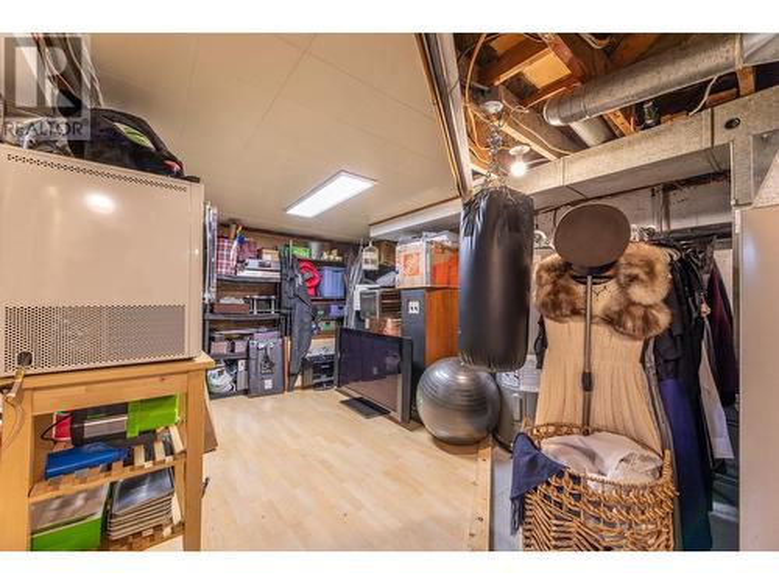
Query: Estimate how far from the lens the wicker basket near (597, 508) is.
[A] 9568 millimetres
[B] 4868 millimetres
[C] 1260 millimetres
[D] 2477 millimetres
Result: [C] 1260 millimetres
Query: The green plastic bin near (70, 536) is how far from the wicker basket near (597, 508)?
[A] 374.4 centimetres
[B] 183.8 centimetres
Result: [B] 183.8 centimetres
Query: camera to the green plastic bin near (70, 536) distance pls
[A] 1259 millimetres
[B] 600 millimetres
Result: [A] 1259 millimetres
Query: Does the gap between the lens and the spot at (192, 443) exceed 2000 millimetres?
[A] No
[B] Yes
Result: [A] No
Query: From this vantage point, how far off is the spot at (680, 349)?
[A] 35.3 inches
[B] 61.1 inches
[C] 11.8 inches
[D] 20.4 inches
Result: [B] 61.1 inches
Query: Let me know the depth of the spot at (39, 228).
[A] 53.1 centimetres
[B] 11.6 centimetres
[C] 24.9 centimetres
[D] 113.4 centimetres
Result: [D] 113.4 centimetres
